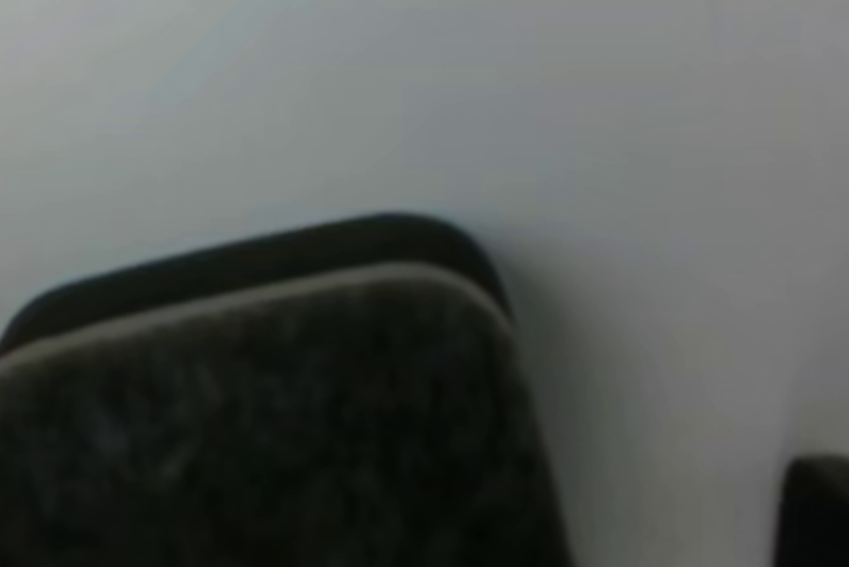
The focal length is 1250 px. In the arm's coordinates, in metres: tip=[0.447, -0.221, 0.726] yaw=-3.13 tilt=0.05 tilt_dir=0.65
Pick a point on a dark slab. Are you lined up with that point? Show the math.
Dark slab: at (270, 476)
Spot straight below the gripper: (315, 534)
Offset right in the picture ≈ -0.004 m
Offset up in the picture ≈ 0.017 m
Picture right, in the arm's axes = (cos(yaw), sin(yaw)) = (cos(-3.13), sin(-3.13)) = (-1.000, -0.012)
Picture up, in the arm's axes = (-sin(yaw), cos(yaw)) = (0.012, -1.000)
Move = offset right · picture right + offset up · picture up = -0.004 · (-1.000, -0.012) + 0.017 · (0.012, -1.000) = (0.004, -0.017) m
New position = tip + move = (0.447, -0.221) + (0.004, -0.017) = (0.451, -0.238) m
Distance to move = √(0.004² + (-0.017)²) = 0.017 m
Lined up (within 0.02 m)? 0.017 < 0.02, so yes
